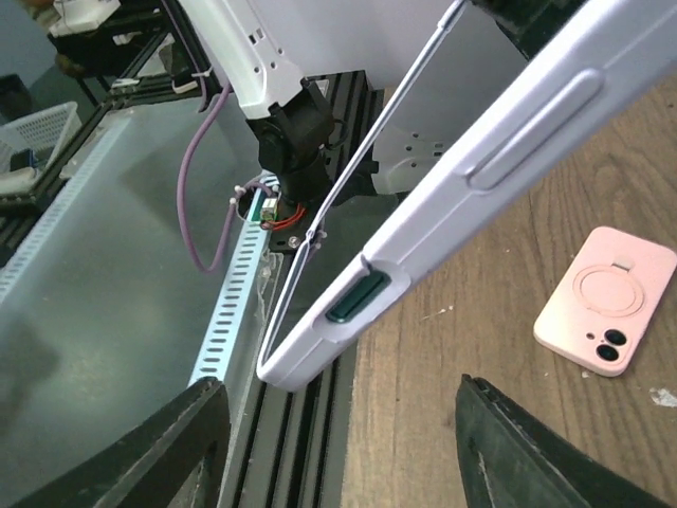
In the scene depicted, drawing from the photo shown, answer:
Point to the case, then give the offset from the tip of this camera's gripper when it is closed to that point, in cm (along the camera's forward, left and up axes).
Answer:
(476,202), offset (-3.5, -1.9, 4.2)

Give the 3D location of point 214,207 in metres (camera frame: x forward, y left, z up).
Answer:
(0.588, 0.174, 0.066)

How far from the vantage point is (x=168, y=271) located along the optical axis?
53.1 centimetres

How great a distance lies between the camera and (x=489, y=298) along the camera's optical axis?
0.41 meters

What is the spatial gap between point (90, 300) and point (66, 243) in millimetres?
141

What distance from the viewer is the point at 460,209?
0.200 ft

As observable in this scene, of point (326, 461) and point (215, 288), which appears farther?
point (215, 288)

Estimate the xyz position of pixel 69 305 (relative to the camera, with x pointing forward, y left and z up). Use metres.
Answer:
(0.533, 0.348, -0.067)

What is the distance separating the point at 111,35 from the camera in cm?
115.8

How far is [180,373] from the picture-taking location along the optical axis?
0.43m

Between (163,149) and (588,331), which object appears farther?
(163,149)

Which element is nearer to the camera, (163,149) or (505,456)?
(505,456)

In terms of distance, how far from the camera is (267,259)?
501mm

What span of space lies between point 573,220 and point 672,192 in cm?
10.7

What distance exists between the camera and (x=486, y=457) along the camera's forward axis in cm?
7.8

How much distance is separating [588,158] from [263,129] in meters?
0.38

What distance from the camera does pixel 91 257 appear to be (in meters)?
0.58

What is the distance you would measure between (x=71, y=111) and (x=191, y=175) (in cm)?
75.8
